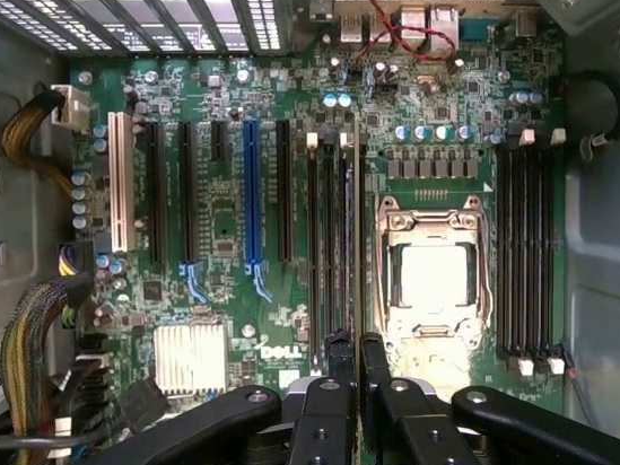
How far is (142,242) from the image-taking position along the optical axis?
0.951ft

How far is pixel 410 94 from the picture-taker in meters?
0.29

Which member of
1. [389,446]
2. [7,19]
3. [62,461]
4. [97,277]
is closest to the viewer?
[389,446]

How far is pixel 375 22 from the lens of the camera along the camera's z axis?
10.63 inches

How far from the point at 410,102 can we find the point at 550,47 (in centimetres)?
10.2

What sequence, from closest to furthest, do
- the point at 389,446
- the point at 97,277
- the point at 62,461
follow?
the point at 389,446 → the point at 62,461 → the point at 97,277

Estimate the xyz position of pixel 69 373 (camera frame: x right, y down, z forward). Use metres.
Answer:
(-0.156, 0.091, 0.290)

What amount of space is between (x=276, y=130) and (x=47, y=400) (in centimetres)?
19.3

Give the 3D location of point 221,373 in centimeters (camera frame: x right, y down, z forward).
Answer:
(-5.7, 9.0, 28.8)

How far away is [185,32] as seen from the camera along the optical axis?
0.821 ft

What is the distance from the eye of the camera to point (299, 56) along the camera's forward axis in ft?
0.94

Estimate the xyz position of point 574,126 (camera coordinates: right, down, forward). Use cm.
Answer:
(17.2, -6.9, 28.2)

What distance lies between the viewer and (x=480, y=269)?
292 mm

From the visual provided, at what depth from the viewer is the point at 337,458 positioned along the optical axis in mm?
78

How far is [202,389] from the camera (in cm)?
29.0

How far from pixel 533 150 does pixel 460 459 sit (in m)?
0.26

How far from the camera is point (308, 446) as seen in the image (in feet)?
0.27

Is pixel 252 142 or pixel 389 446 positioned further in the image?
pixel 252 142

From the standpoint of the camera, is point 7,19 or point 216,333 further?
point 216,333

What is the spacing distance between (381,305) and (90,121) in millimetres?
222

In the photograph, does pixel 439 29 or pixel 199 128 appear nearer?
pixel 439 29

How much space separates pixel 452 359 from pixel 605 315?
0.10m

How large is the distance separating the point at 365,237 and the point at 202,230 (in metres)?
0.11
